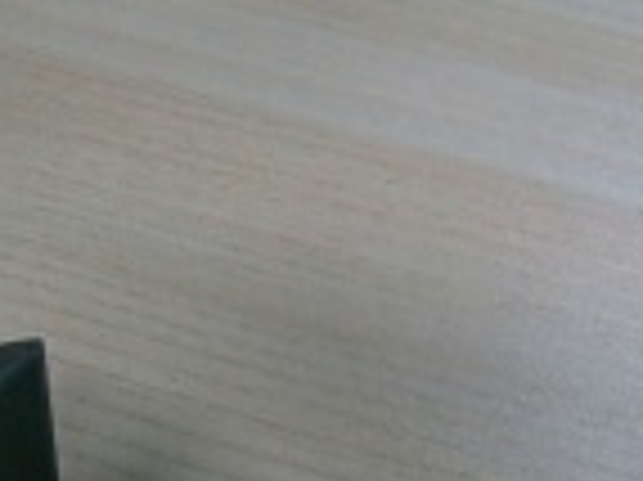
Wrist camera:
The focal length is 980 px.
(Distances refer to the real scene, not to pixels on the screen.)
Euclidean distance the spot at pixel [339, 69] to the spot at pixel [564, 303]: 1.8 inches.
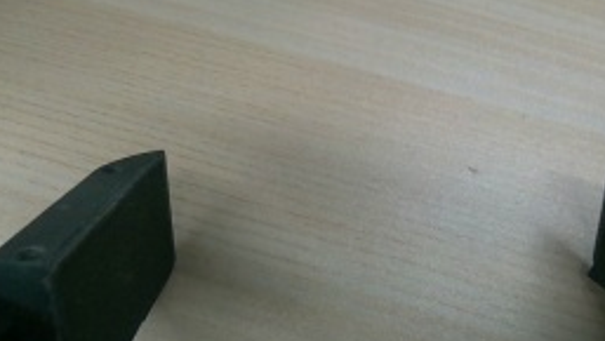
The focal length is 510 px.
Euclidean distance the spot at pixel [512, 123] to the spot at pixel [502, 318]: 1.8 inches.
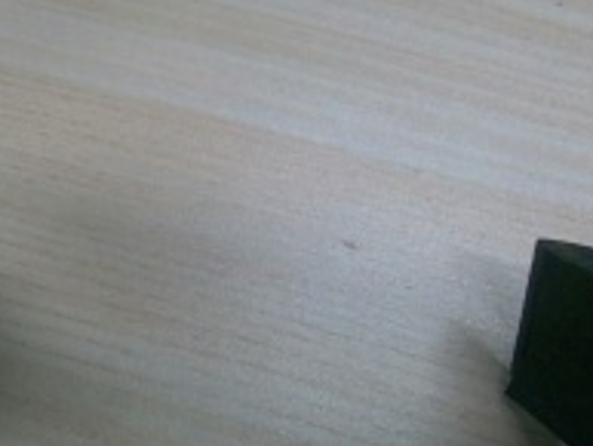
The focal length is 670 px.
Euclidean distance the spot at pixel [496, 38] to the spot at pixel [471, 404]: 3.0 inches.
